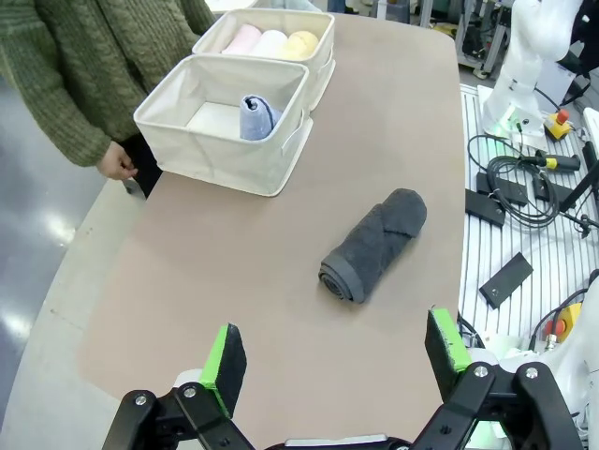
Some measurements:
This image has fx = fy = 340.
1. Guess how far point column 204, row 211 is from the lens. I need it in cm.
Close to 60.4 centimetres.
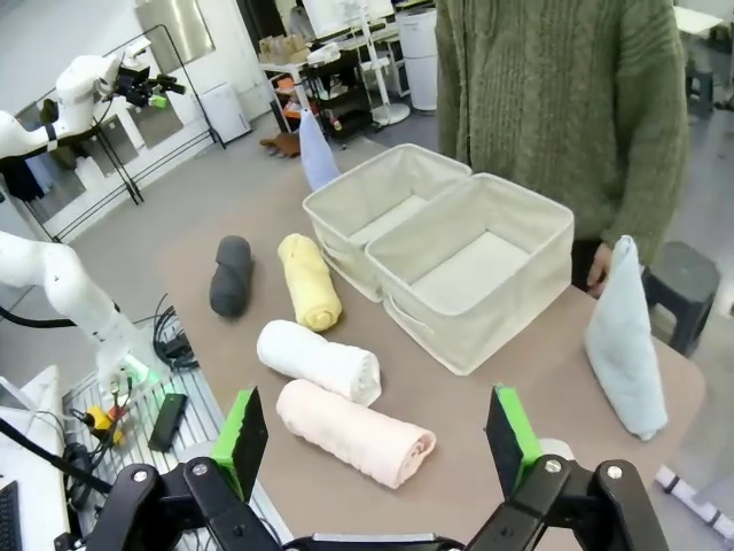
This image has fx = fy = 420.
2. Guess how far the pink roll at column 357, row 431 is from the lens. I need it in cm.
Close to 51.8 centimetres.
